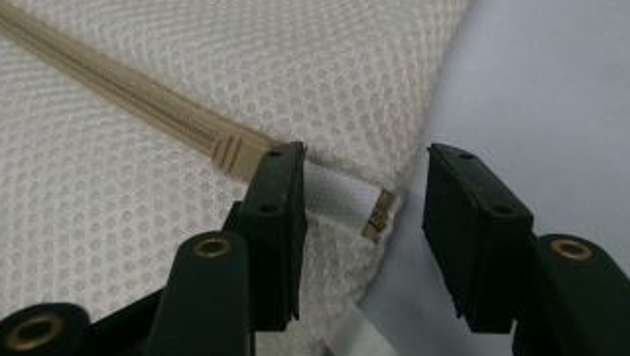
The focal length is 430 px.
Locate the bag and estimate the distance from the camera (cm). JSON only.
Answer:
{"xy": [156, 54], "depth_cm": 13.6}

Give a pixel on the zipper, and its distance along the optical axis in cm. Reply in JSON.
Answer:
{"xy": [97, 75], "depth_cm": 14.7}

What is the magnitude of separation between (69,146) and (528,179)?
145 mm

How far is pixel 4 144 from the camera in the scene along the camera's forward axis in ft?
0.452

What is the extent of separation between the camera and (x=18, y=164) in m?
0.135

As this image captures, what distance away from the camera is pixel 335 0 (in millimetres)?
142

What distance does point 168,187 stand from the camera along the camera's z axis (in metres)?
0.123

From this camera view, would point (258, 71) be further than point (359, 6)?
No

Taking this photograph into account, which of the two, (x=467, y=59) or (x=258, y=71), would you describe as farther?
(x=467, y=59)

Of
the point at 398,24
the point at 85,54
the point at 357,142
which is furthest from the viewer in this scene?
the point at 85,54

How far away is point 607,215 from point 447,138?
0.053m

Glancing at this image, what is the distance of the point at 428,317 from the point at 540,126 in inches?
2.91

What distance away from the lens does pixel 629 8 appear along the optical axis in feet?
0.495

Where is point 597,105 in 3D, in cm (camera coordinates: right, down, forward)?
(9.6, -2.5, 14.0)

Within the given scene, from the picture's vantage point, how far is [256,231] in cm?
7.5

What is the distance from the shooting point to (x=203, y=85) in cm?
12.6

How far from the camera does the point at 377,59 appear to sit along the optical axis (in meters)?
0.115

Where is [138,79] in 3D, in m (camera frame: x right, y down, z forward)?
(-0.057, -0.032, 0.140)

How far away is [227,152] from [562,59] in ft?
0.401
